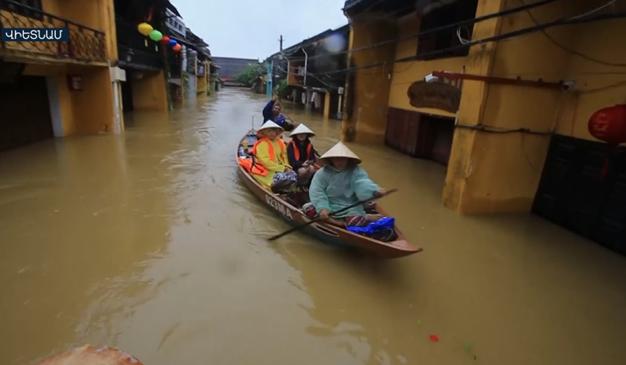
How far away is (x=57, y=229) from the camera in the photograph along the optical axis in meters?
4.70

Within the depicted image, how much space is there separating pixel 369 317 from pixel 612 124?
3650 millimetres

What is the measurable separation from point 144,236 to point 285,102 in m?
28.4

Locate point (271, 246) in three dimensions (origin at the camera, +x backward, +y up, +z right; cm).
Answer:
(-474, -86, -56)

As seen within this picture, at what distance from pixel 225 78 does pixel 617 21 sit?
5983 centimetres

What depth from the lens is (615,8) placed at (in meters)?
4.79

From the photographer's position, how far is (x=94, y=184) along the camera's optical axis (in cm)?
654

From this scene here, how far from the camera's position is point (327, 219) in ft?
13.9

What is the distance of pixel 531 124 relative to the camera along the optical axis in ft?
18.7

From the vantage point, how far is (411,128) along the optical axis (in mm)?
10336

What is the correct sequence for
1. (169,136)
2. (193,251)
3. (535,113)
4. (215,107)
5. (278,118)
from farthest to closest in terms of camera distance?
1. (215,107)
2. (169,136)
3. (278,118)
4. (535,113)
5. (193,251)

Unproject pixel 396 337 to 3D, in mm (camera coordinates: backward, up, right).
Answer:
(-3174, -1395, 750)

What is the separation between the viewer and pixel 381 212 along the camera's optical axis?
15.0 feet

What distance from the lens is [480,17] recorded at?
16.8ft

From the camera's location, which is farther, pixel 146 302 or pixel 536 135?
pixel 536 135

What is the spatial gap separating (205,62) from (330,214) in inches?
1289

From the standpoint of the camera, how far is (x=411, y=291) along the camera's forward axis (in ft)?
12.6

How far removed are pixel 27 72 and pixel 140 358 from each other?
29.7 ft

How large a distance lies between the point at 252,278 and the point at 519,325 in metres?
2.77

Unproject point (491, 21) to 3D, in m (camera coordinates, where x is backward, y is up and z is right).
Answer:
(-5.12, 2.33, 2.58)

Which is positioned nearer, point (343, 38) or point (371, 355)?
point (371, 355)

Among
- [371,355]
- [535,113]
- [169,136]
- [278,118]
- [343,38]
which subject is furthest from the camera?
[343,38]

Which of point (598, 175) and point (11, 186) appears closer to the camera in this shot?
point (598, 175)
